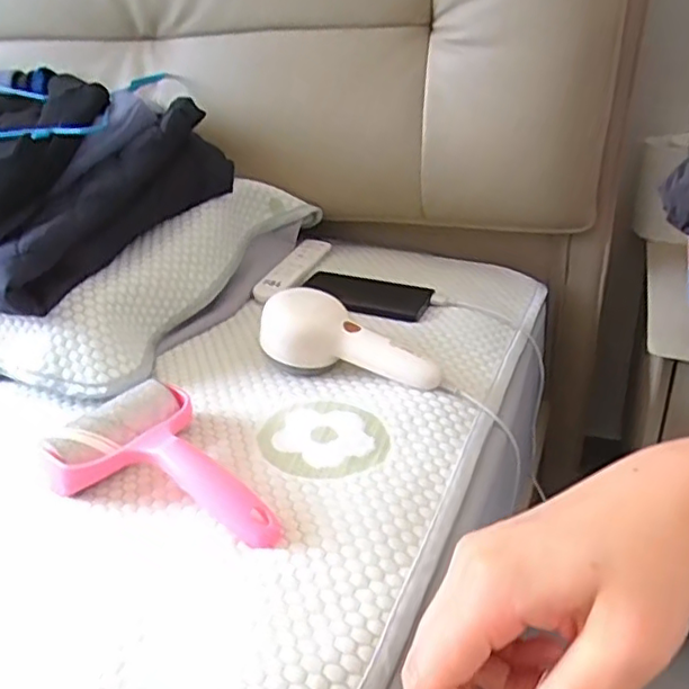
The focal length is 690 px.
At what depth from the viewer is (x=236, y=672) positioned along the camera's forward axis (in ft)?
1.20

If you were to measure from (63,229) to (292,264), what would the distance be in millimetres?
281

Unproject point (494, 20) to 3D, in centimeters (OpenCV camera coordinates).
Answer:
(16.0, -34.5, 73.5)

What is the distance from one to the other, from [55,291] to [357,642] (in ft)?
1.40

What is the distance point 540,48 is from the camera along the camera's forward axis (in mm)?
797

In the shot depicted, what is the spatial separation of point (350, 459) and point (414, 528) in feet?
0.27

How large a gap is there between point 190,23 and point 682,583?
888mm

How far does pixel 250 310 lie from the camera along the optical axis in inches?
30.53

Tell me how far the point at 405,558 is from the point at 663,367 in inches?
15.73

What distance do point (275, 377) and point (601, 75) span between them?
0.60 metres

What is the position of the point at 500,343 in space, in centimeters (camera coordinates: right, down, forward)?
(15.5, -0.1, 68.7)

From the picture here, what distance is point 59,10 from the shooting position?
94.3cm

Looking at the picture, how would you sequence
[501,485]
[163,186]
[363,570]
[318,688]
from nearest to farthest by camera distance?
[318,688]
[363,570]
[501,485]
[163,186]

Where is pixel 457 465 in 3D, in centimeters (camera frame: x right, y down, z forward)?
(8.7, 9.3, 53.0)

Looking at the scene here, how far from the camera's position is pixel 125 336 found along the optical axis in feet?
2.13

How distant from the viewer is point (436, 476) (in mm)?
516

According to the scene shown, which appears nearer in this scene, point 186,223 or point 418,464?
point 418,464

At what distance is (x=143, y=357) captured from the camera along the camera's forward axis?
65.7 centimetres

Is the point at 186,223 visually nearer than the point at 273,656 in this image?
No

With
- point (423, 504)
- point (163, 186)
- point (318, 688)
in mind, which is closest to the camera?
point (318, 688)

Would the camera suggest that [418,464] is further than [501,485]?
No

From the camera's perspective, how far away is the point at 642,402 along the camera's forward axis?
48.90 inches

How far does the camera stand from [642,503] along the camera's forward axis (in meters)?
0.24
